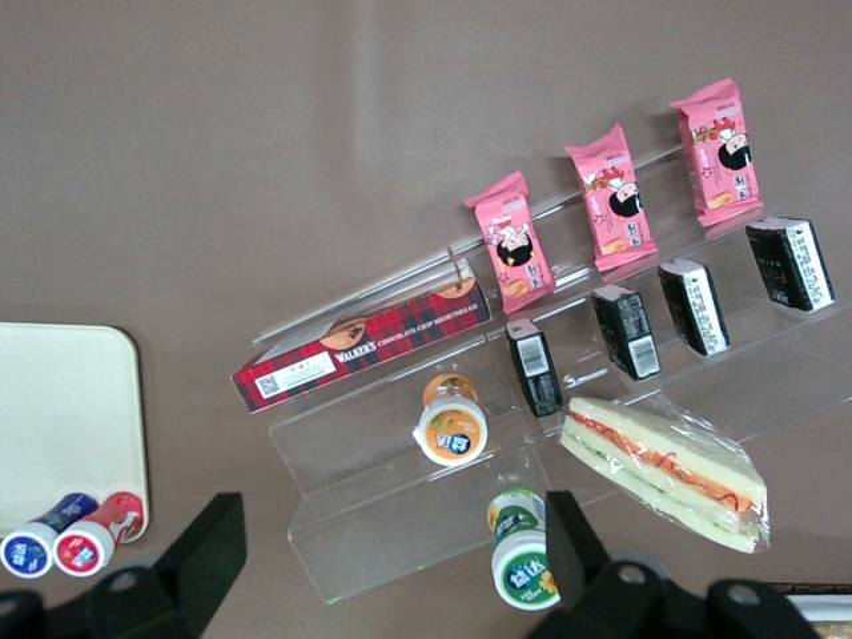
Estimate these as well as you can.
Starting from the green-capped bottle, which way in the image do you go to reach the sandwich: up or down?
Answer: Up.
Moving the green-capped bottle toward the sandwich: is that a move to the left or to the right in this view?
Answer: Right.
